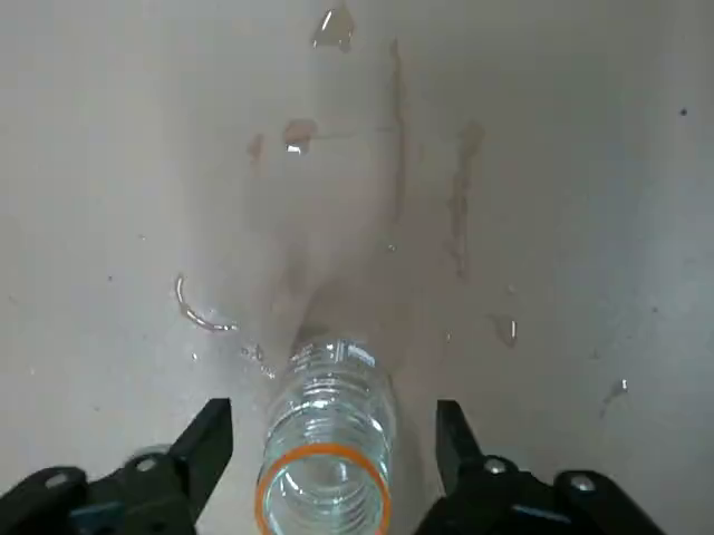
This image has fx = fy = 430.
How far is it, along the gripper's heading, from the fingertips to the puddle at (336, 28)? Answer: ~7.0 centimetres
